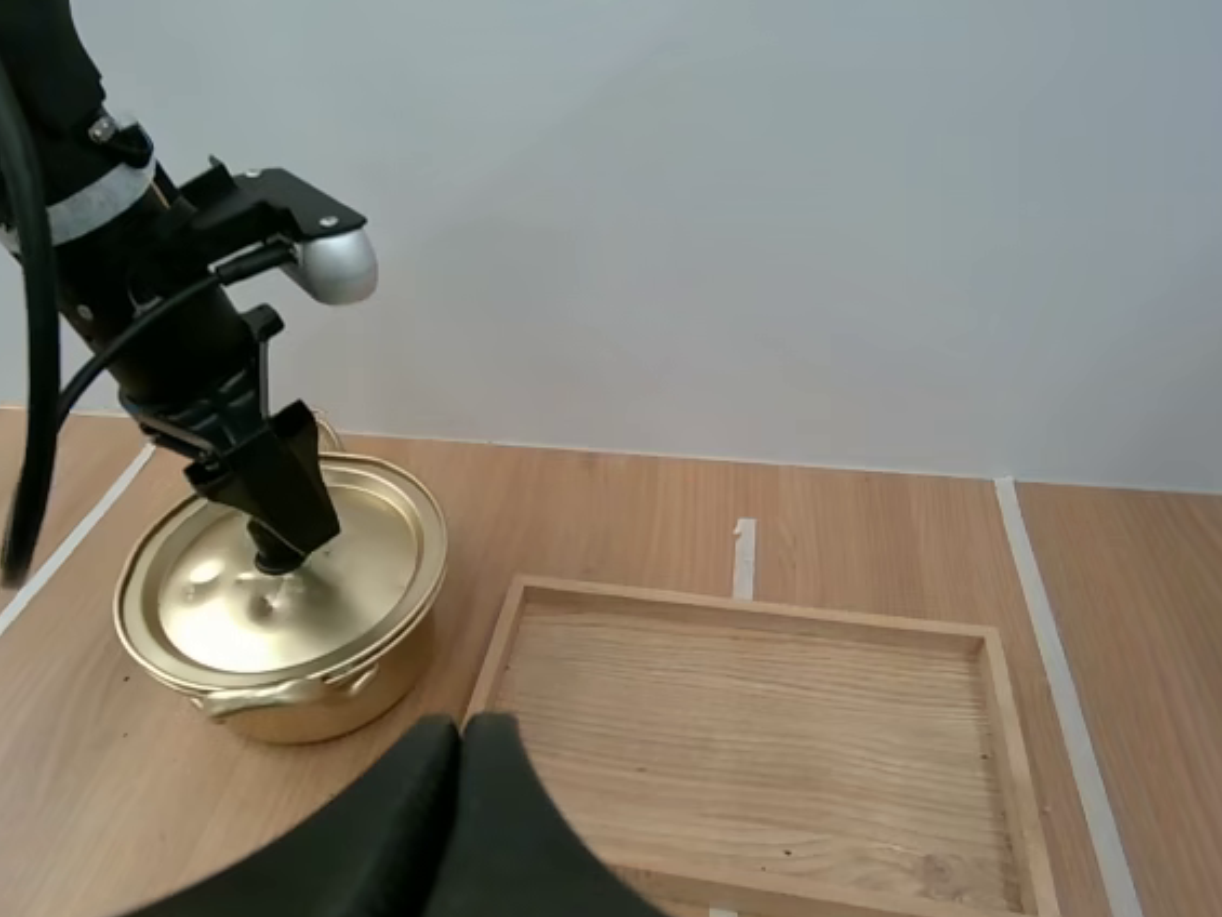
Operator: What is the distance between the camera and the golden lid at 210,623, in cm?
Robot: 41.0 centimetres from the camera.
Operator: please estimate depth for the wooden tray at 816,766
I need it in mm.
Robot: Its depth is about 401 millimetres.
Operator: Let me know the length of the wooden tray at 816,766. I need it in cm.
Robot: I'd put the wooden tray at 816,766 at 26.1 centimetres.
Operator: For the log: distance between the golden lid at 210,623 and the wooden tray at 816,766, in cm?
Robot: Best guess: 30.1 centimetres.
